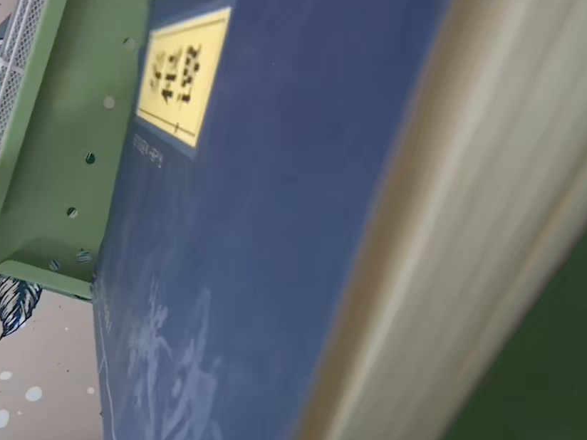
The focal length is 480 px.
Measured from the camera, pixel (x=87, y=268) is 25.8 cm away.
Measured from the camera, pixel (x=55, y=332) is 60.8 cm away.
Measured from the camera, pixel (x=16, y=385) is 59.4 cm away.
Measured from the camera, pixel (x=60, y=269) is 24.8 cm away.
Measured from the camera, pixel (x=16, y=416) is 60.4 cm away.
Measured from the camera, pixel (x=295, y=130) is 7.1 cm away.
